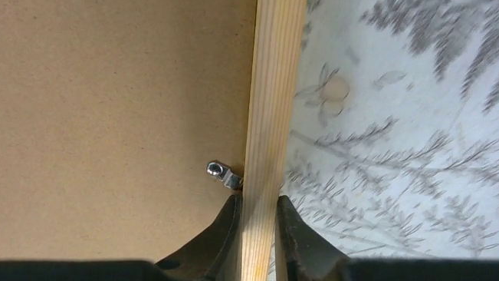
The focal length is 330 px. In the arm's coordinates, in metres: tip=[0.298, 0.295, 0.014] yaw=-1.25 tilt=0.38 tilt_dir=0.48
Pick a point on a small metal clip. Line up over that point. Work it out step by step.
Small metal clip: pixel (218, 170)
Where the gripper would land: (259, 202)
Offset right in the image ≈ -0.017 m
Offset up in the image ≈ 0.015 m
Image right, in the arm's axes = (cos(yaw), sin(yaw)) = (cos(-1.25), sin(-1.25)) = (0.315, -0.949)
Image up, in the arm's axes = (-sin(yaw), cos(yaw)) = (0.949, 0.315)
Move = offset right · image right + offset up · image up = -0.017 · (0.315, -0.949) + 0.015 · (0.949, 0.315) = (0.009, 0.021) m
Goal = tip + move = (0.298, 0.295) + (0.009, 0.021) = (0.307, 0.316) m
Distance to move = √(0.009² + 0.021²) = 0.023 m
Lined up to begin with (within 0.02 m)? 0.023 ≥ 0.02, so no
